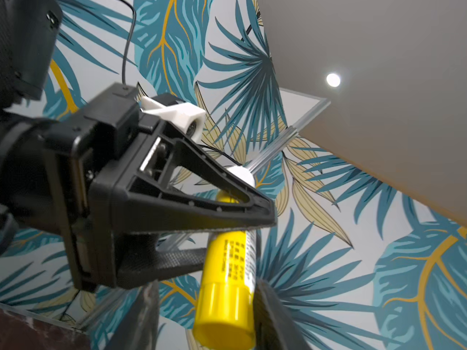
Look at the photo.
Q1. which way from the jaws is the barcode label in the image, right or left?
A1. Right.

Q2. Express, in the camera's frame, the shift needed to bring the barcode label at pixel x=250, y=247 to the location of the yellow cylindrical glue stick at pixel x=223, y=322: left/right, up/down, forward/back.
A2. 1.5 cm to the left, 1.5 cm down and 3.0 cm back.

